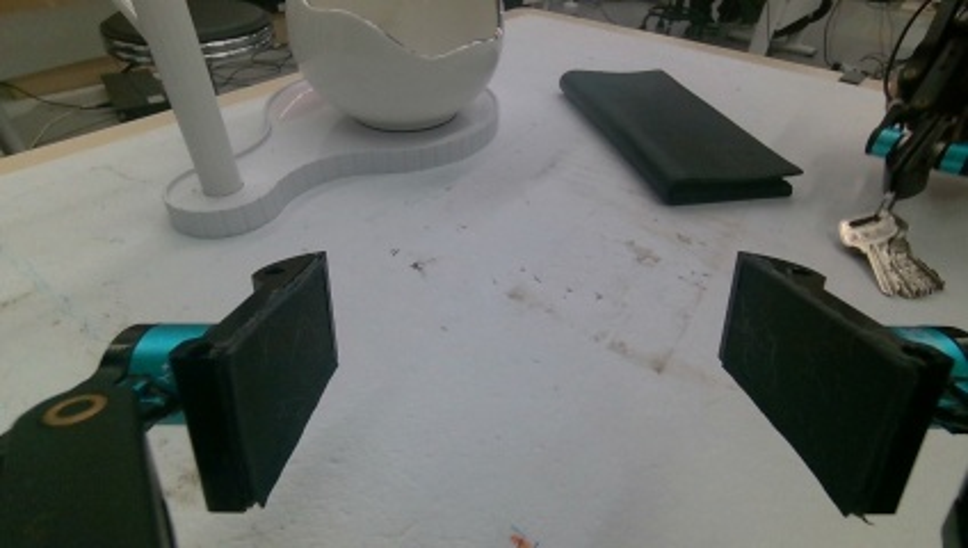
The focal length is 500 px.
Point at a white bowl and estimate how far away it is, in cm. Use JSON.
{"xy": [393, 55], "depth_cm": 27.1}
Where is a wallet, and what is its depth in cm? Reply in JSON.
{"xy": [699, 160], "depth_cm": 30.3}
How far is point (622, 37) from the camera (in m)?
0.58
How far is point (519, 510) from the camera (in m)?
0.15
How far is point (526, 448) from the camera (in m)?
0.17
